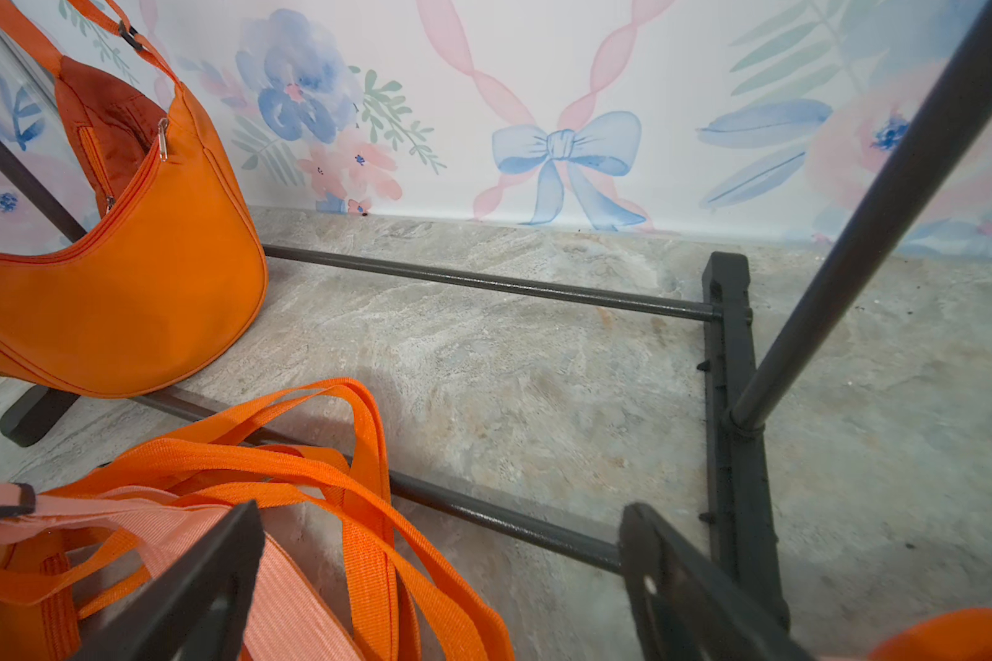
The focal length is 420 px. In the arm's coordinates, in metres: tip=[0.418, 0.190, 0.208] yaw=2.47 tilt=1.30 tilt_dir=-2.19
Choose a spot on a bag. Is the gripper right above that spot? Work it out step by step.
Bag: pixel (125, 305)
Where the gripper would land: below the picture
Offset right in the picture ≈ -0.306 m
Offset up in the picture ≈ 0.221 m
Picture right, in the arm's axes = (cos(yaw), sin(yaw)) = (cos(2.47), sin(2.47)) = (-0.783, 0.622)
Picture up, in the arm's axes = (-sin(yaw), cos(yaw)) = (-0.622, -0.783)
Move = offset right × picture right + offset up × picture up = -0.306 × (-0.783, 0.622) + 0.221 × (-0.622, -0.783) = (0.102, -0.363) m
Goal = tip + move = (0.418, 0.190) + (0.102, -0.363) = (0.520, -0.173) m
Distance to move = √(0.102² + (-0.363)²) = 0.377 m
Lined up (within 0.02 m)? 0.377 ≥ 0.02, so no
